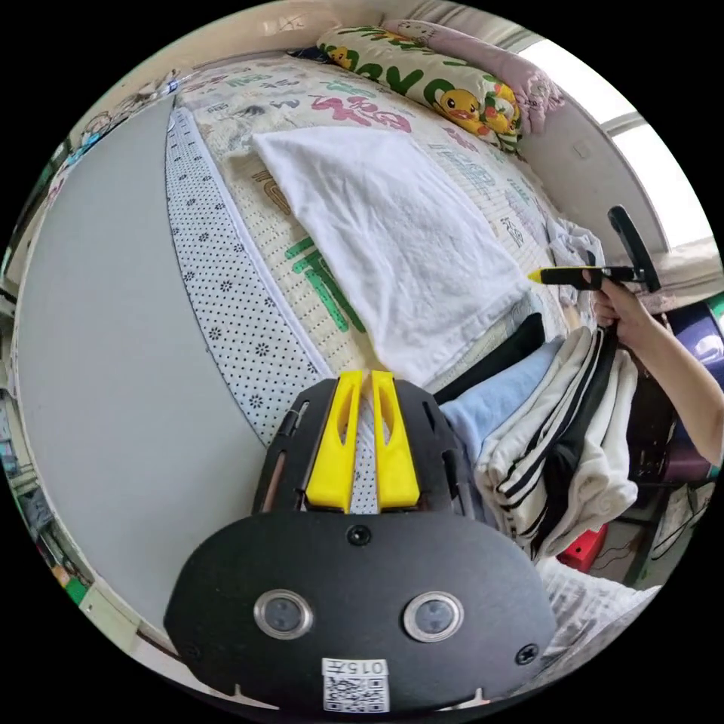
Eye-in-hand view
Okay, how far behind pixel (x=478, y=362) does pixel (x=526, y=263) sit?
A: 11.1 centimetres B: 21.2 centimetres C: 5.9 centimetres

A

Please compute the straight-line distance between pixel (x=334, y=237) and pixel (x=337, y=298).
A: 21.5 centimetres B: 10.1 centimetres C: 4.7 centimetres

B

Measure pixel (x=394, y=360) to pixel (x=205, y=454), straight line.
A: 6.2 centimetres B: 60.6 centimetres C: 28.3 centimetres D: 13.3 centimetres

C

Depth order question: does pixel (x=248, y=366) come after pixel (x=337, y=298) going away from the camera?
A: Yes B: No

B

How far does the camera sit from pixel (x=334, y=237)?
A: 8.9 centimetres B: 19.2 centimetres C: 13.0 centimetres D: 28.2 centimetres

D

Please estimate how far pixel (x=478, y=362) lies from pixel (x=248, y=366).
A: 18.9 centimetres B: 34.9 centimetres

B

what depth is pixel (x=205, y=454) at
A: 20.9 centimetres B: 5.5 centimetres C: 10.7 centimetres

A

